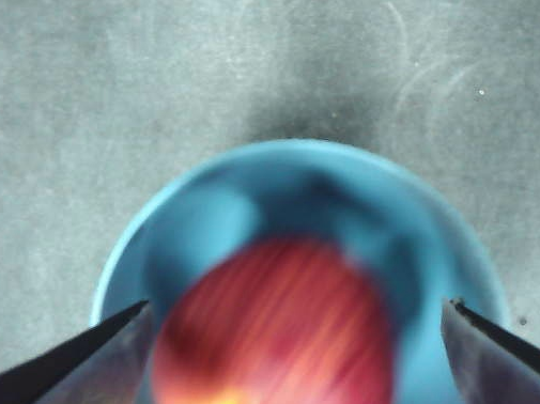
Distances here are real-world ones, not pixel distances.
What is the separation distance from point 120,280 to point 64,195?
0.084m

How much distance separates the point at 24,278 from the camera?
0.741 ft

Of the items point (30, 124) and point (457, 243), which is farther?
point (30, 124)

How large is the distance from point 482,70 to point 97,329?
152 millimetres

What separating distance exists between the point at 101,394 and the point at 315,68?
0.136 meters

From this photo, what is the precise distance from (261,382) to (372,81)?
0.116 metres

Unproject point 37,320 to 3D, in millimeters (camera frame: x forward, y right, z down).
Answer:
(226, -105, 54)

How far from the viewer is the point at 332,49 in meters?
0.185

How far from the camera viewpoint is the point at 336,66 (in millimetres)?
185

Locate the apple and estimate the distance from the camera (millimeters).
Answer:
(272, 356), 130 millimeters

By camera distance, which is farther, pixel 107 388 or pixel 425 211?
pixel 425 211

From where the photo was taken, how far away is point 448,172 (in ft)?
0.585

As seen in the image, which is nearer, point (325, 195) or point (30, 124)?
point (325, 195)

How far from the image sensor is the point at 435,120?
0.584 ft

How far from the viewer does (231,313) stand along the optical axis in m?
0.135

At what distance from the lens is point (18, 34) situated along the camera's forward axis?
0.216 metres

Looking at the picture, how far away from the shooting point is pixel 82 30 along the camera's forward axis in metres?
0.209

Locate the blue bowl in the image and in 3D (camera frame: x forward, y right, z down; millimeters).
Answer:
[438,252], at (157, 56, 17)

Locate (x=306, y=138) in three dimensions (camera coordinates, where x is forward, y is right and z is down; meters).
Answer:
(0.190, 0.014, -0.025)
